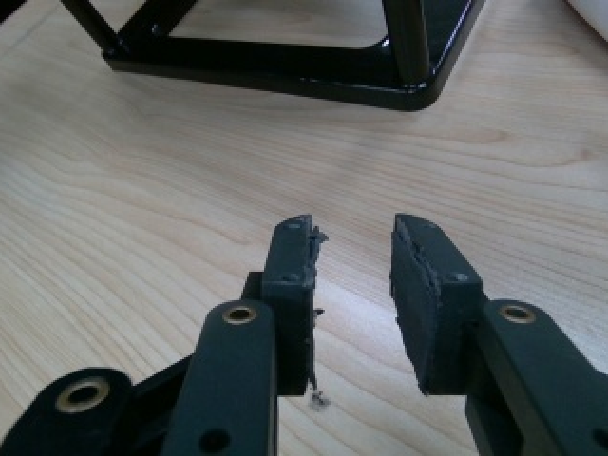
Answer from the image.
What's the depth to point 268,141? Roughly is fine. Roughly 0.23 metres from the viewpoint.
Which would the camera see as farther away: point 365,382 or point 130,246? It would be point 130,246.
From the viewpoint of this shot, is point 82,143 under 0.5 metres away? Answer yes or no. yes
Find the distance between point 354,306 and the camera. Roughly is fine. Looks like 0.17 metres.
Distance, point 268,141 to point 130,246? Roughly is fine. roughly 0.09 metres
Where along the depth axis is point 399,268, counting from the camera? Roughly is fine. Maybe 0.10 metres.
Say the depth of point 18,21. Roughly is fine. Maybe 0.46 metres.
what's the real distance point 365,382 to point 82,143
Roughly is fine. Roughly 0.26 metres in a straight line.
